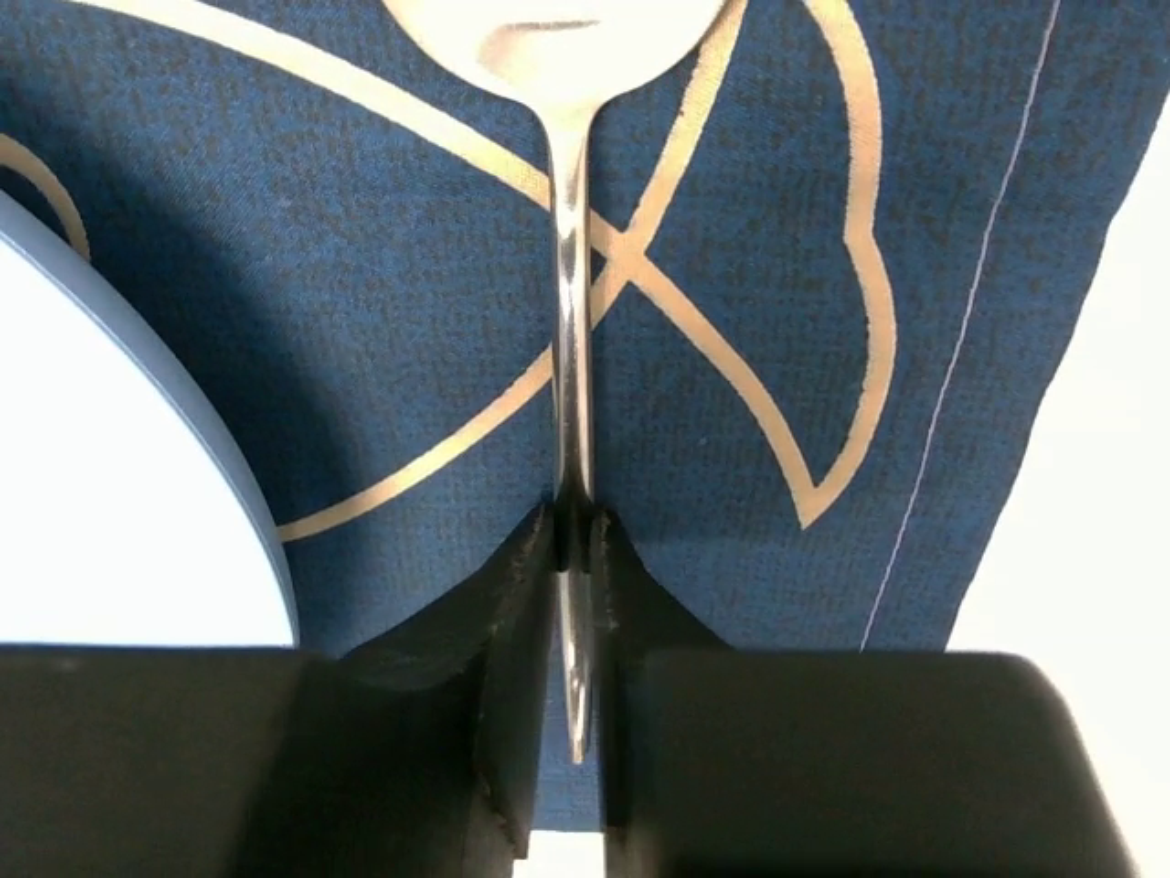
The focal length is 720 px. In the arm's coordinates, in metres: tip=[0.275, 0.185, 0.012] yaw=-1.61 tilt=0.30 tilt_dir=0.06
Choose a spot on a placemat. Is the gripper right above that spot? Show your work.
Placemat: pixel (768, 220)
Where the gripper would land: (573, 525)
Gap right in the image ≈ 0.033 m
Gap up in the image ≈ 0.064 m
Image right, in the arm's axes = (cos(yaw), sin(yaw)) = (cos(-1.61), sin(-1.61)) = (-0.039, -0.999)
Image up, in the arm's axes = (-sin(yaw), cos(yaw)) = (0.999, -0.039)
Move = gap right * image right + gap up * image up = 0.033 * (-0.039, -0.999) + 0.064 * (0.999, -0.039) = (0.063, -0.035) m
New position = tip + move = (0.275, 0.185) + (0.063, -0.035) = (0.338, 0.150) m
Distance to move = sqrt(0.063^2 + (-0.035)^2) = 0.072 m
Lined up (within 0.02 m)? 0.072 >= 0.02, so no
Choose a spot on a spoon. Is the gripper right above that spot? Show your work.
Spoon: pixel (571, 275)
Where the gripper would land: (573, 525)
Gap right in the image ≈ 0.002 m
Gap up in the image ≈ 0.056 m
Image right, in the arm's axes = (cos(yaw), sin(yaw)) = (cos(-1.61), sin(-1.61)) = (-0.039, -0.999)
Image up, in the arm's axes = (-sin(yaw), cos(yaw)) = (0.999, -0.039)
Move = gap right * image right + gap up * image up = 0.002 * (-0.039, -0.999) + 0.056 * (0.999, -0.039) = (0.056, -0.004) m
New position = tip + move = (0.275, 0.185) + (0.056, -0.004) = (0.331, 0.181) m
Distance to move = sqrt(0.056^2 + (-0.004)^2) = 0.056 m
Lined up (within 0.02 m)? 0.056 >= 0.02, so no
